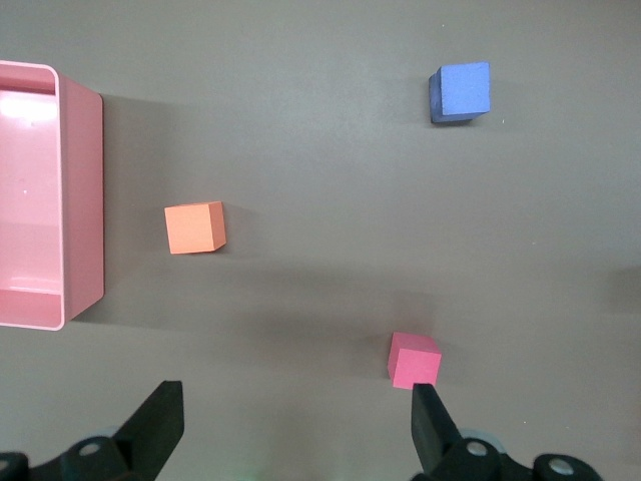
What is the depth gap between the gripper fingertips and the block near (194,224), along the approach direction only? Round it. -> Around 34 cm
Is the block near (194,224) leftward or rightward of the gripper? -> Left
